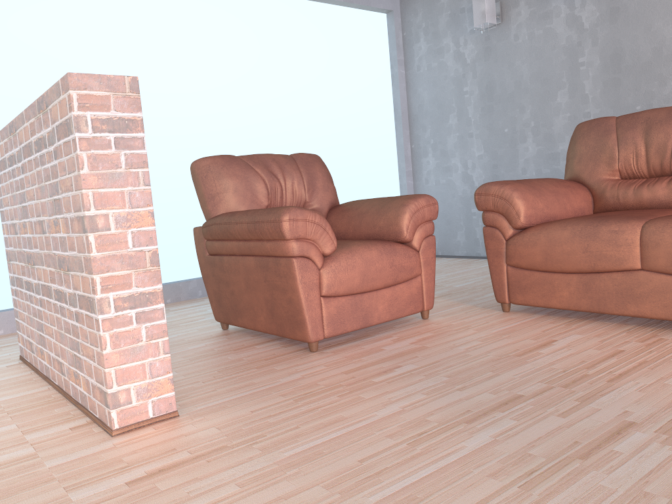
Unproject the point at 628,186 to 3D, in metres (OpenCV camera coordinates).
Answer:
(1.48, -0.33, 2.95)

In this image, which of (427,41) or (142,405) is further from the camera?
(427,41)

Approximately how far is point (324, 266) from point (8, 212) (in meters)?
1.44

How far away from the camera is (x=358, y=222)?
9.87 ft

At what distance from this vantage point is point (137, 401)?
5.79 ft

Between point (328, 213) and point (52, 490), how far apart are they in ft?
6.98

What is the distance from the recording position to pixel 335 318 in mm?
2504

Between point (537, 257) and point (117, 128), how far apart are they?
1.88 metres

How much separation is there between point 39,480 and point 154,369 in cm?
43

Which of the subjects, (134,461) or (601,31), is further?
(601,31)

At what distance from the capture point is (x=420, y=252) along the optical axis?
2841mm

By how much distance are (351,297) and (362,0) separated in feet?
11.8

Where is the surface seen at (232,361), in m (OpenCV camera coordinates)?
(-0.43, 0.46, 2.44)

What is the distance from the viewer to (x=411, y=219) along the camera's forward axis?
9.13 ft

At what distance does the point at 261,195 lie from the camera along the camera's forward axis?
3003mm

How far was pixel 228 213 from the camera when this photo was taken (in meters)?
2.72

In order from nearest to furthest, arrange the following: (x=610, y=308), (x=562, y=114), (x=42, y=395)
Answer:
(x=42, y=395)
(x=610, y=308)
(x=562, y=114)

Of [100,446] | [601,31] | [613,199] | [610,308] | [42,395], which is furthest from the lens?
[601,31]

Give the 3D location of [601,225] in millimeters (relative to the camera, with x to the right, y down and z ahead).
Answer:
(1123, -112, 2463)

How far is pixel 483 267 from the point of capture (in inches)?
180

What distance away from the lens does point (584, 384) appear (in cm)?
181

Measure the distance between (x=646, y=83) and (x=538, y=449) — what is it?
11.0 ft
